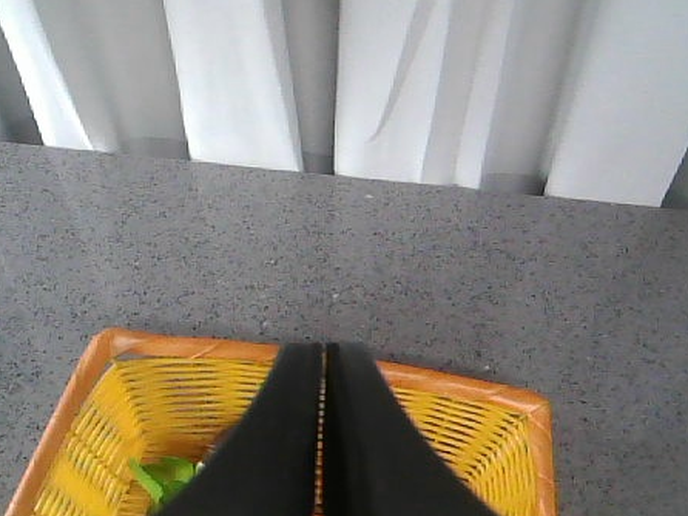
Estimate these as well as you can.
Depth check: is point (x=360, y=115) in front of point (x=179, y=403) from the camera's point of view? no
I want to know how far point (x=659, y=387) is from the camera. about 0.55 m
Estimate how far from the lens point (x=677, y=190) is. about 0.65 m
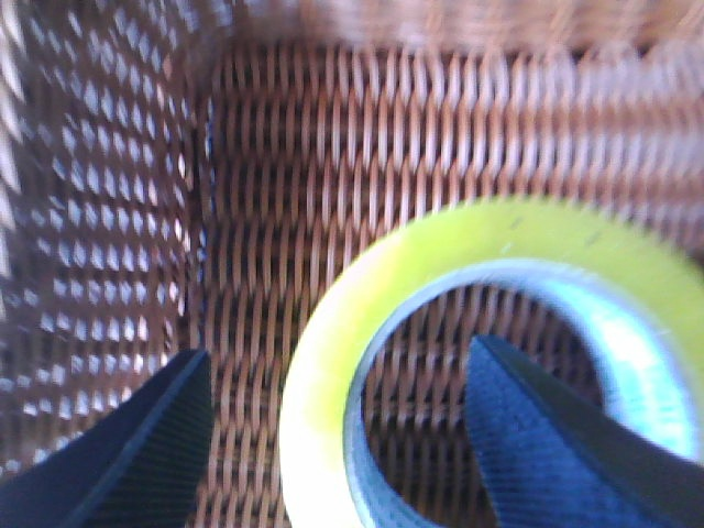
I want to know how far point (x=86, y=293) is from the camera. about 0.16 m
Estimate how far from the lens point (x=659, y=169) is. about 0.19 m
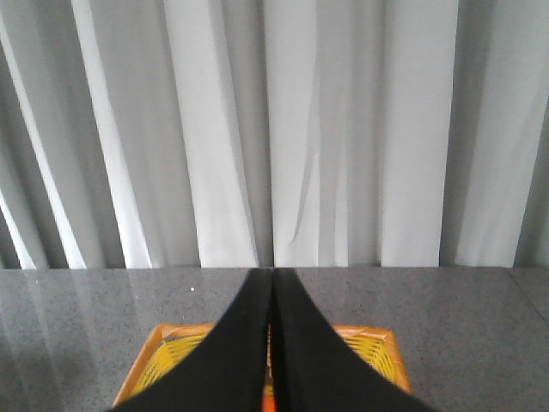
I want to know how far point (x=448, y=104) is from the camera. about 0.59 m
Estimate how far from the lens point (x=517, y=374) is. about 0.52 m
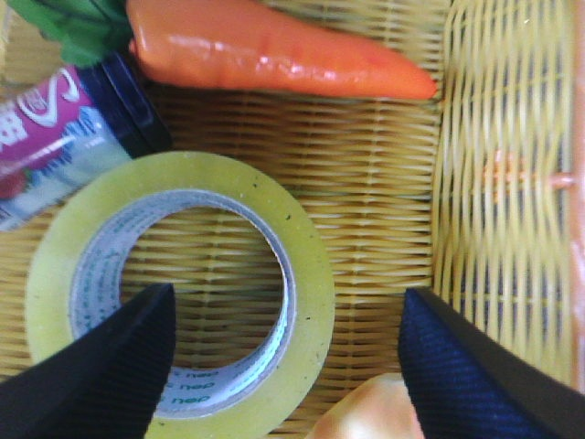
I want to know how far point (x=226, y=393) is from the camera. about 0.17 m
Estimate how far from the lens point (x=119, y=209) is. about 0.17 m
